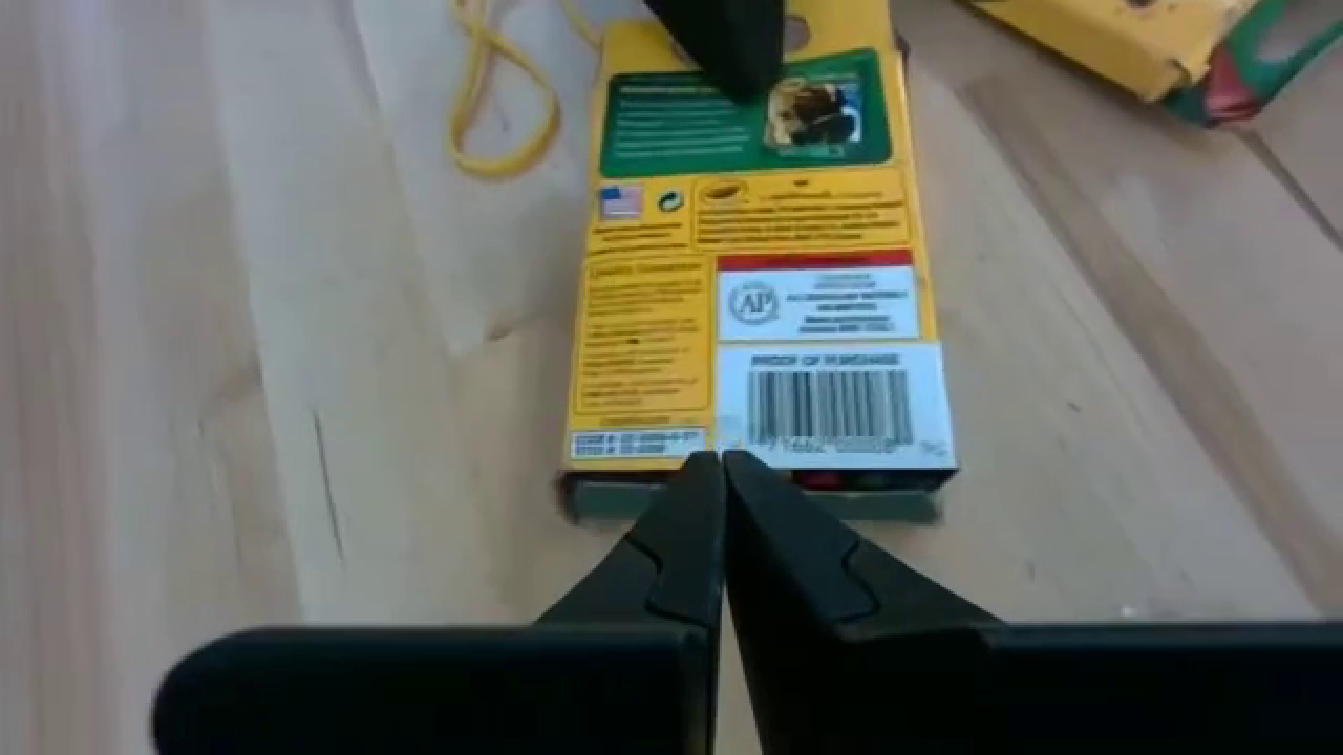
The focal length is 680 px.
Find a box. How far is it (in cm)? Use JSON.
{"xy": [758, 347], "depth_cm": 12.9}
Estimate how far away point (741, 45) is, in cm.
14.2
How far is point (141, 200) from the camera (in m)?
0.190
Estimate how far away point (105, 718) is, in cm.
14.4
